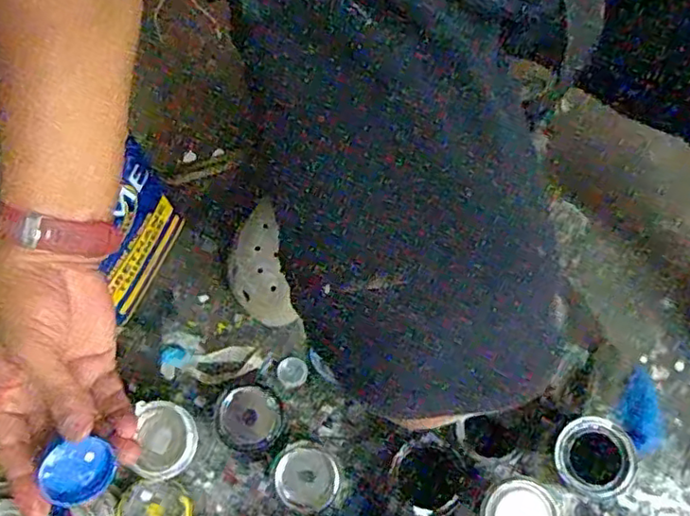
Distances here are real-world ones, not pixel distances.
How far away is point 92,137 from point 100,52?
5.2cm

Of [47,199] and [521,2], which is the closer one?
[47,199]

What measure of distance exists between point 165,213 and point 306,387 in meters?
0.26

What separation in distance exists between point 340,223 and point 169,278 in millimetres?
215

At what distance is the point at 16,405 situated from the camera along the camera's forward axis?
1.215 ft

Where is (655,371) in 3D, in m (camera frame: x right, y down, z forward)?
(0.360, 0.133, 0.703)

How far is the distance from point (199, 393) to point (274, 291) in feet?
0.50

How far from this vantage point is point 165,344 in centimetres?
69.9

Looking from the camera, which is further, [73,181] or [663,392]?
[663,392]

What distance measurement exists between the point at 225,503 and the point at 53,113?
1.548 feet

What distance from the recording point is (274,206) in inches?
26.60

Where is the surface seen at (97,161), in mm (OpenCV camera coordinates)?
(-159, -62, 382)

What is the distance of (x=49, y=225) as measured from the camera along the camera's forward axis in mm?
368

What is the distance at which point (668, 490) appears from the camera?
670 mm

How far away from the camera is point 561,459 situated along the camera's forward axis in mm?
554

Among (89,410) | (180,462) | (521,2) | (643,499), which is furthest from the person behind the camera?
(643,499)

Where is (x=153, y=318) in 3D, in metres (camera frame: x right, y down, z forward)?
(-0.226, 0.072, 0.699)

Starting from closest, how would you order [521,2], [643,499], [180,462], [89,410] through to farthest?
[89,410], [521,2], [180,462], [643,499]

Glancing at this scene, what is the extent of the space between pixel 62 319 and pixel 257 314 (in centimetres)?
30.8

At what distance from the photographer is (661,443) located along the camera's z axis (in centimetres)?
68.1

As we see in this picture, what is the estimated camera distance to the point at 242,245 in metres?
0.70

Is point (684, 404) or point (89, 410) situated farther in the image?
point (684, 404)

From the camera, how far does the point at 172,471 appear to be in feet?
1.87
